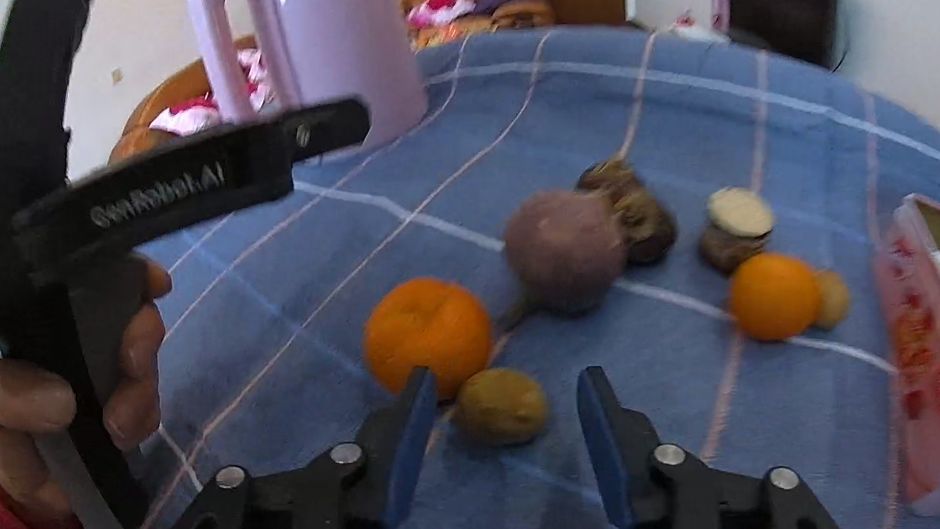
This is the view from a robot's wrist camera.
Query: Which side of the tall pink kettle would you tap to send it toward the middle of the picture, left or right?
Result: Left
Query: Suppose the photo fades out column by column, beginning on the left. Is the tall pink kettle gone before the middle of the picture?
Result: Yes
Query: Does `assert z(the tall pink kettle) <= z(the purple root)` pass, with z the distance along the camera's optical axis?
Result: No
Query: Comparing closeness to the camera, which of these claims is accurate: the purple root is nearer or the tall pink kettle is nearer?
Result: The purple root is nearer
